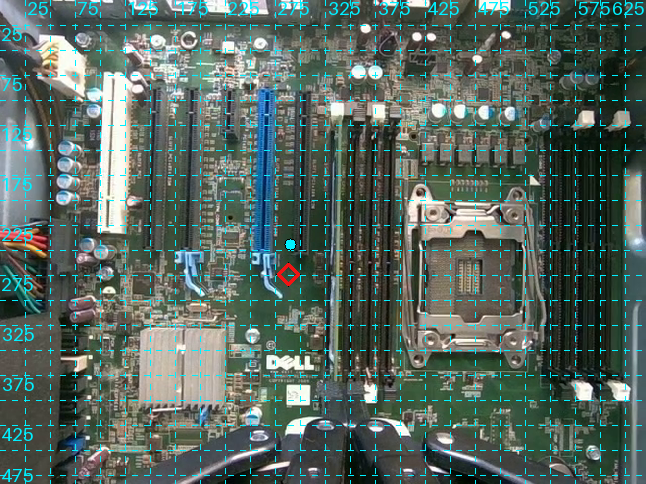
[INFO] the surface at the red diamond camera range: 23cm
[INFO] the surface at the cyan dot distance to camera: 23cm
